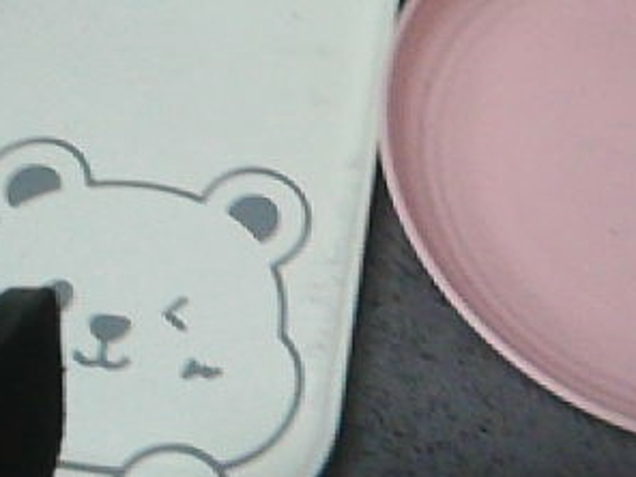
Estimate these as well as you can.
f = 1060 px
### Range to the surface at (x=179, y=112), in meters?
About 0.353 m from the camera.

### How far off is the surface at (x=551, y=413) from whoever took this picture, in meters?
Roughly 0.315 m.

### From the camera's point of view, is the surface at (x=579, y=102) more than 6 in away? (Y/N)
Y

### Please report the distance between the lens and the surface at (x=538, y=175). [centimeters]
Its depth is about 34.4 cm.

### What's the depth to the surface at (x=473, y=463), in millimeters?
About 310 mm from the camera.

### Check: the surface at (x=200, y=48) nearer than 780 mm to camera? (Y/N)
Y

